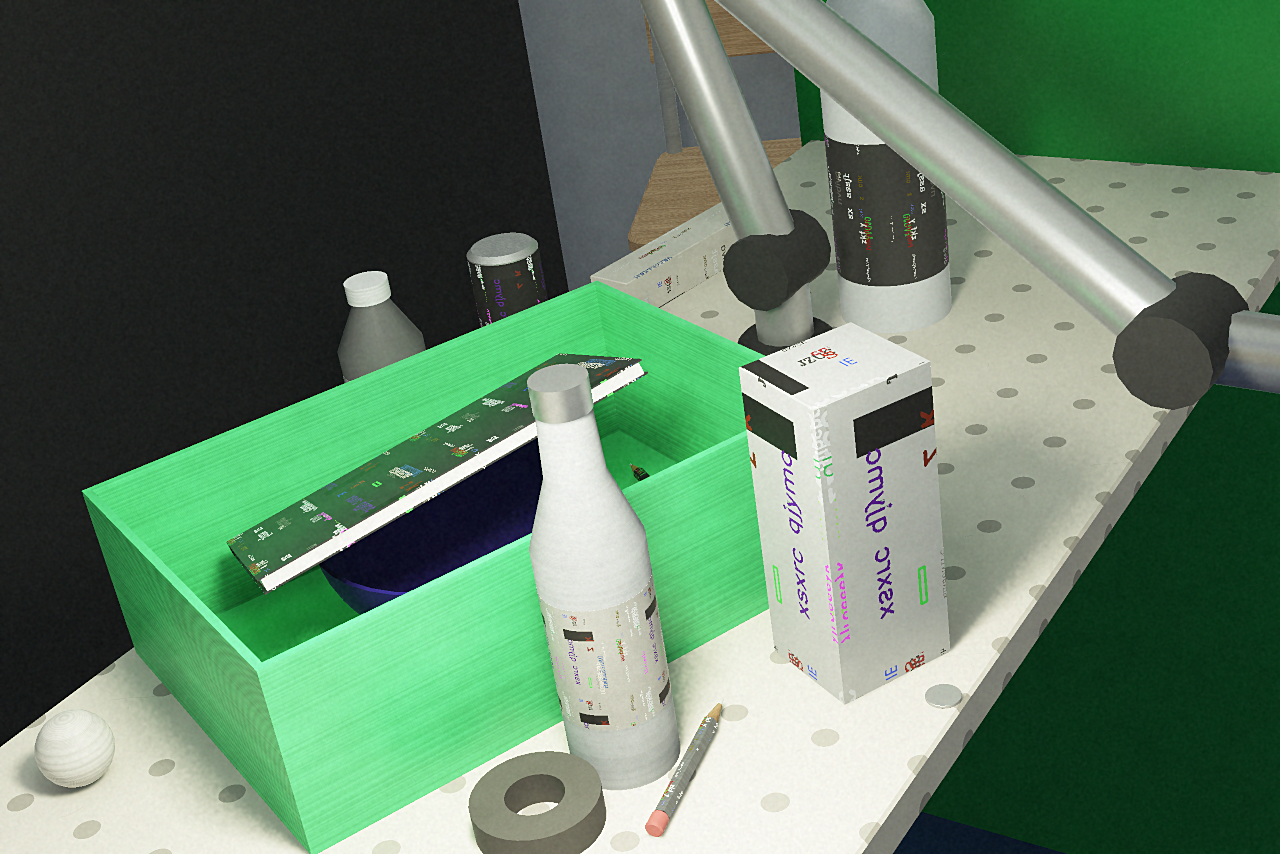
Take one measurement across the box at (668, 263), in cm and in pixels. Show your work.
Actual size ~ 5.2 cm
Edge pixels: (655, 240), (684, 292)
Apparent size = sqrt((684 - 655)**2 + (292 - 240)**2) = 60 px
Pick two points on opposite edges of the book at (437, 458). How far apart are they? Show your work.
Actual size ~ 24.5 cm
Edge pixels: (244, 568), (618, 357)
Apparent size = sqrt((618 - 244)**2 + (568 - 357)**2) = 429 px
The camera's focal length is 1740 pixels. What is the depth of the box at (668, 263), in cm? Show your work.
Depth = focal length * actual size / apparent size = 1740 * 5.2 / 60 = 150.8 cm
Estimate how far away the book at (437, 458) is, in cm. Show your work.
Depth = focal length * actual size / apparent size = 1740 * 24.5 / 429 = 99.4 cm
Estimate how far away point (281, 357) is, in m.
1.696
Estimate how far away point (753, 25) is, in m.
1.119
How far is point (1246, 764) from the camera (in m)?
1.850
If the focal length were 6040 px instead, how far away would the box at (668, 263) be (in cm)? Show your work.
Depth = focal length * actual size / apparent size = 6040 * 5.2 / 60 = 523.5 cm
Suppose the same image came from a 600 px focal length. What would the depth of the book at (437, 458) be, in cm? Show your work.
Depth = focal length * actual size / apparent size = 600 * 24.5 / 429 = 34.3 cm
